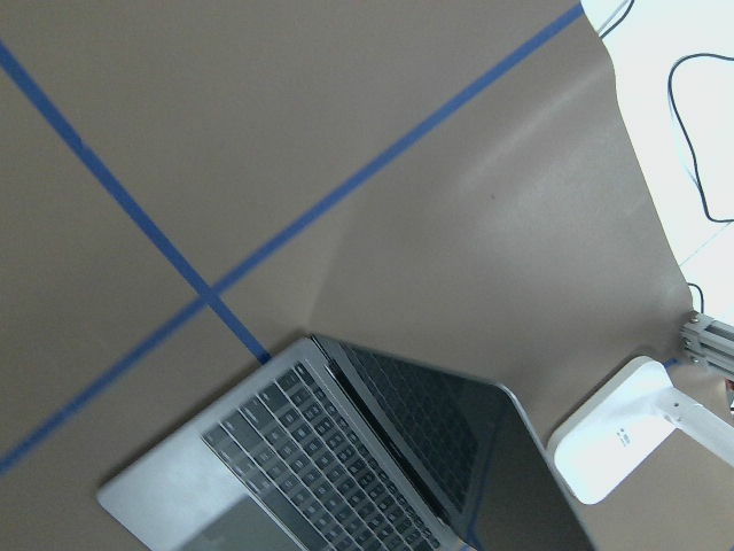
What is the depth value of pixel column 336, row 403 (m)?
0.464
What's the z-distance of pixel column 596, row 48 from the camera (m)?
0.462
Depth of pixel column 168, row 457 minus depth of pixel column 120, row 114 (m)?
0.071
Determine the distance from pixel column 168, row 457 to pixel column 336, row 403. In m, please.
0.143
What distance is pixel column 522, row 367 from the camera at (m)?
0.533
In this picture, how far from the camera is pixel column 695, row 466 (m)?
0.651
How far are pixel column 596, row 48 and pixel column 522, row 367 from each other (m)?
0.301
